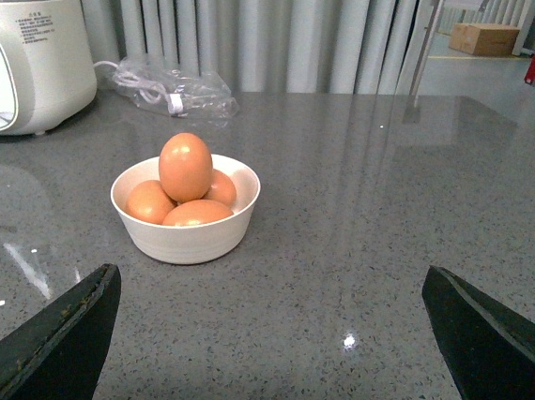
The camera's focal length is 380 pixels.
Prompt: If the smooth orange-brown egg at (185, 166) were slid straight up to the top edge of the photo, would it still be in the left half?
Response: yes

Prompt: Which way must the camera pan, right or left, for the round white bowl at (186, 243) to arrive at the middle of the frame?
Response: left

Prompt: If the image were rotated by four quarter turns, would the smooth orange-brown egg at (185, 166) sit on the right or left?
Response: left

